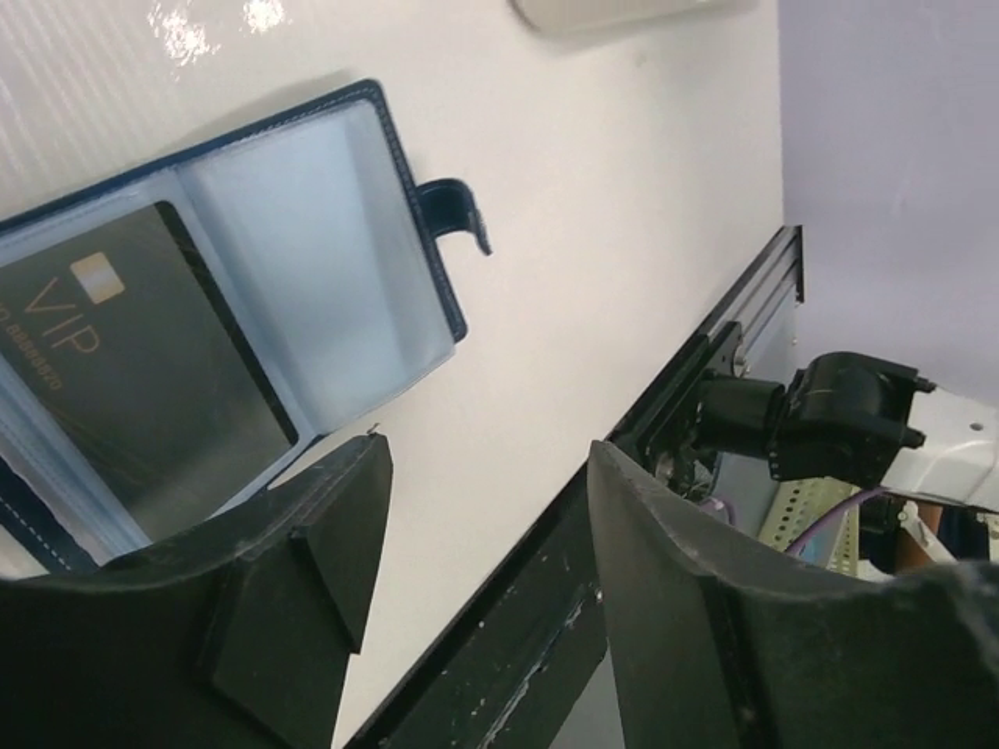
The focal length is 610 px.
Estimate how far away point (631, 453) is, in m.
0.420
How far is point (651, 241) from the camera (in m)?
0.409
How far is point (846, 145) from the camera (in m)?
0.614
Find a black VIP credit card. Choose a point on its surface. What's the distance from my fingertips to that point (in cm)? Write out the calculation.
Where the fingertips would meet: at (487, 447), depth ≈ 15.0 cm
Black VIP credit card: at (122, 336), depth ≈ 15.8 cm
Ahead = object depth − fingertip depth = 15.8 − 15.0 = 0.8 cm
Right of the fingertips ≈ -9.6 cm
Down from the fingertips ≈ -2.8 cm
Straight-line distance = √(ahead² + right² + down²) = √(0.8² + (-9.6)² + (-2.8)²) = 10.0 cm
